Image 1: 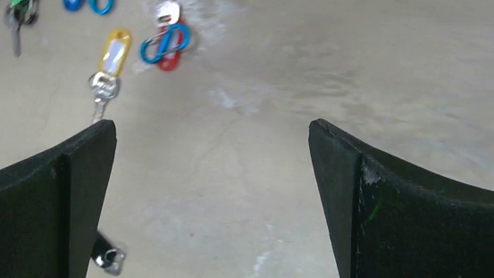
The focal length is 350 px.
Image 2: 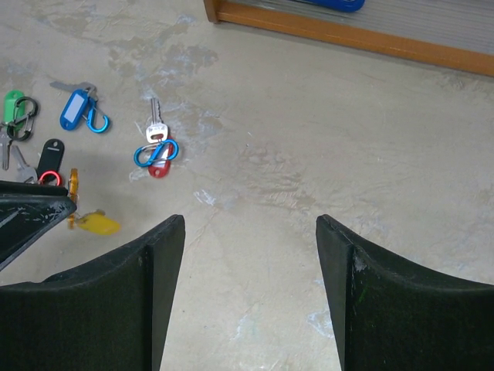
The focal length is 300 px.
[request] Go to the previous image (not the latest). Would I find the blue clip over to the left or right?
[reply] Left
